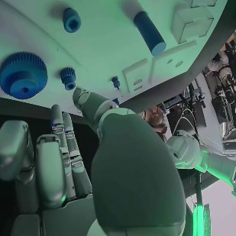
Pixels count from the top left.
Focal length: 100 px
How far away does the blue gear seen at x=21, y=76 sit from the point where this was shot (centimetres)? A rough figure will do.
Approximately 7 cm.
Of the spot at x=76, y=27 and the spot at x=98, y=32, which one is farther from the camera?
The spot at x=98, y=32.
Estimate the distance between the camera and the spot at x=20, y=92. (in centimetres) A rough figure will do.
Approximately 8 cm.
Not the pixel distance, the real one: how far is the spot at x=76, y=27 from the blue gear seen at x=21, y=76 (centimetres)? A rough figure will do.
Approximately 7 cm.
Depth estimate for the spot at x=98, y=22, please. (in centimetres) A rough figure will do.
Approximately 9 cm.
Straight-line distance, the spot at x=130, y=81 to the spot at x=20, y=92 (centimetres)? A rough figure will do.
Approximately 21 cm.
